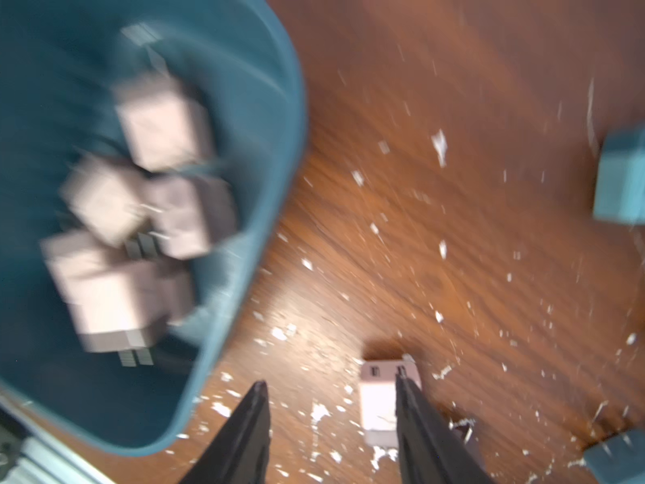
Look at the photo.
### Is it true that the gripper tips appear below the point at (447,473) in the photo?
No.

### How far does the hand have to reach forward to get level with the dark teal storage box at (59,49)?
0.129 m.

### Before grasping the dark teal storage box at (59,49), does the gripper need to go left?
Yes.

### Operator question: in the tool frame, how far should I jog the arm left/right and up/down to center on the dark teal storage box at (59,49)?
Left by 0.158 m; up by 0.112 m.

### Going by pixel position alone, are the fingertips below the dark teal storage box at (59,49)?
Yes.

